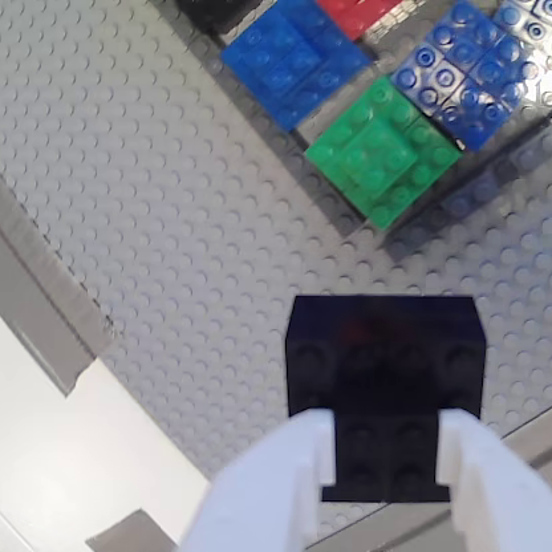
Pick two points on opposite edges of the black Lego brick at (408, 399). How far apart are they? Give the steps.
True size ≈ 3.2 cm
Opposite edges: (288, 399), (481, 399)
Size in pixels = 481 − 288 = 193 px
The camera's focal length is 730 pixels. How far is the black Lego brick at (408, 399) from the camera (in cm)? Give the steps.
Distance from the camera = focal length × true size / size in pixels = 730 × 3.2 / 193 = 12.1 cm
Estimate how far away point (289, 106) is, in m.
0.202
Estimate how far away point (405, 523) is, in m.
0.272
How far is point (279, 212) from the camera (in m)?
0.236
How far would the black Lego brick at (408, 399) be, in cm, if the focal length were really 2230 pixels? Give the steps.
Distance from the camera = focal length × true size / size in pixels = 2230 × 3.2 / 193 = 37.0 cm
